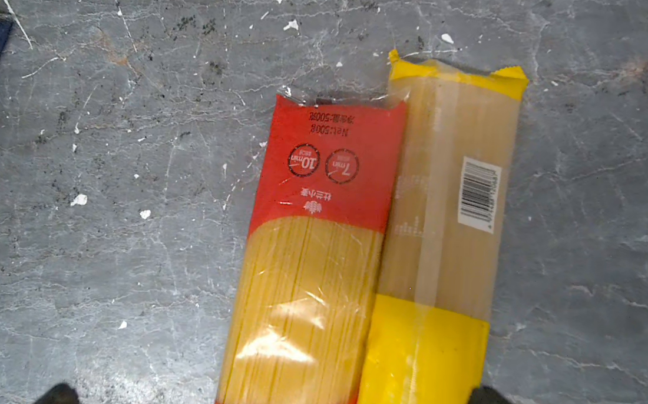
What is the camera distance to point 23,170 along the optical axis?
0.272 metres

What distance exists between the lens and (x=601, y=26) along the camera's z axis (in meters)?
0.289

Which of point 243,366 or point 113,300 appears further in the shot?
point 113,300

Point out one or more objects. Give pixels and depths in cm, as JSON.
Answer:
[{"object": "red bag", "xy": [308, 289], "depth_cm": 23.3}, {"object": "yellow bag", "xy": [430, 313], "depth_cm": 22.3}]

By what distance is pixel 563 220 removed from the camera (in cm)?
27.2

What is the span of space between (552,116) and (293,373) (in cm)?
22.8

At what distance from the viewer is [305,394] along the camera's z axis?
224 mm

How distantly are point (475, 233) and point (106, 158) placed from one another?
0.252 meters

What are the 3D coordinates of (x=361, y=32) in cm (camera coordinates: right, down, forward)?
(2.5, -11.6, 28.7)

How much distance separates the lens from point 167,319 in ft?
0.854

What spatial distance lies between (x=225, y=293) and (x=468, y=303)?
14.8 cm

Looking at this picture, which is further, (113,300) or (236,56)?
(236,56)

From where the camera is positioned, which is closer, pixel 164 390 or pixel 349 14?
pixel 164 390

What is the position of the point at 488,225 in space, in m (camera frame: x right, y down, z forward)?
(0.093, 0.012, 0.243)

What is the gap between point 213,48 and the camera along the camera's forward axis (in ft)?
0.932

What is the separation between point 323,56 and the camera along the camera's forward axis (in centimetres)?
28.4

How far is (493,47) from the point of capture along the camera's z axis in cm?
28.6

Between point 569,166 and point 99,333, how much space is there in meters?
0.329
